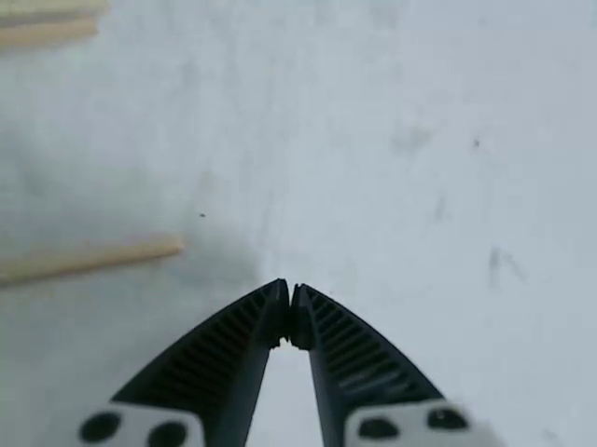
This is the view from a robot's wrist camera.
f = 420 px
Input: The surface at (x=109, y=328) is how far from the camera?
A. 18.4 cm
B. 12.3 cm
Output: B.
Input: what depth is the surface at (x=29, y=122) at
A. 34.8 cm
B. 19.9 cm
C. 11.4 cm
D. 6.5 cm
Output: C.
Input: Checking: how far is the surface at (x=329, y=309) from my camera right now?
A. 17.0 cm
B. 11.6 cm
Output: B.
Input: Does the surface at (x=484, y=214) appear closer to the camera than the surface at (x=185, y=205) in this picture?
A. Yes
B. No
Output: B.
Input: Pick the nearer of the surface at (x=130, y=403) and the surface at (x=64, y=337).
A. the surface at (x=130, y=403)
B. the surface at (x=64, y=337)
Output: A.
